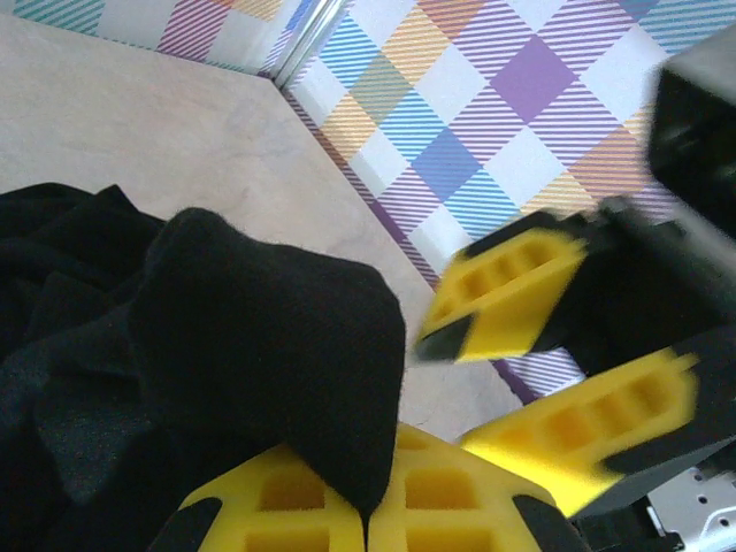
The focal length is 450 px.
### Distance, the spot at pixel (155, 39) to the spot at pixel (489, 70)?
A. 101.9 cm B. 32.8 cm C. 47.8 cm D. 69.8 cm
C

### what depth is the spot at pixel (260, 322) at
A. 13.1 cm B. 23.8 cm C. 7.2 cm D. 4.0 cm
C

### how far is the spot at pixel (307, 148) from the spot at pixel (700, 529) in real life
A. 18.8 cm B. 35.0 cm C. 65.4 cm D. 122.2 cm
C

